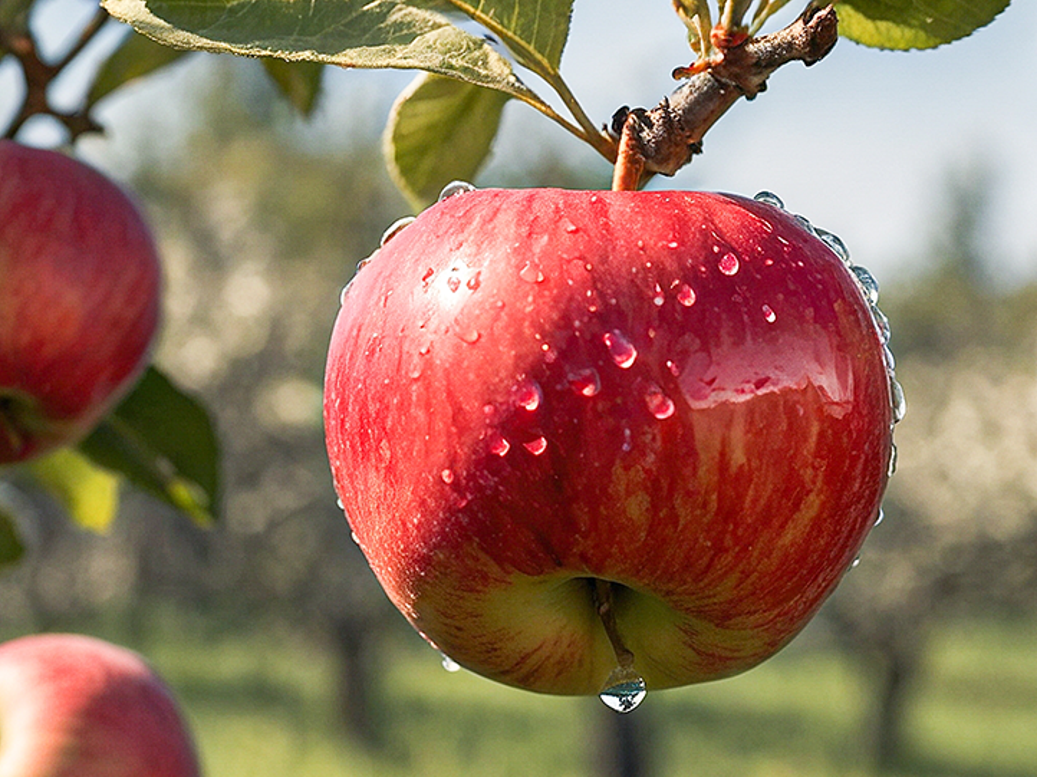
The range from the camera to the red apple seen at (608, 433) is 25 cm.
Measured from the camera, the tree branch seen at (710, 98) is 28 cm away.
Along the camera's viewing axis, the surface at (570, 306) is 26 cm out.
From the look of it, the surface at (784, 547) is 26 cm from the camera.
